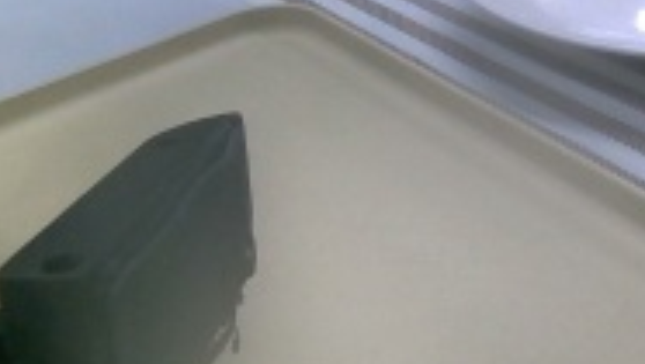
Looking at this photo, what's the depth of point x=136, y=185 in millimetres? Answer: ~83 millimeters
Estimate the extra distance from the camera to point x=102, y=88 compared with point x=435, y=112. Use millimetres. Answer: ~58 millimeters
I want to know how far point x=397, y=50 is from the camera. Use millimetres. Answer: ~349 millimeters
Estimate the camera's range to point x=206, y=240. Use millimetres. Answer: ~84 millimeters
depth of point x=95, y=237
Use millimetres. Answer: ~74 millimeters
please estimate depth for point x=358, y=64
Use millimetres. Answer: ~335 millimeters
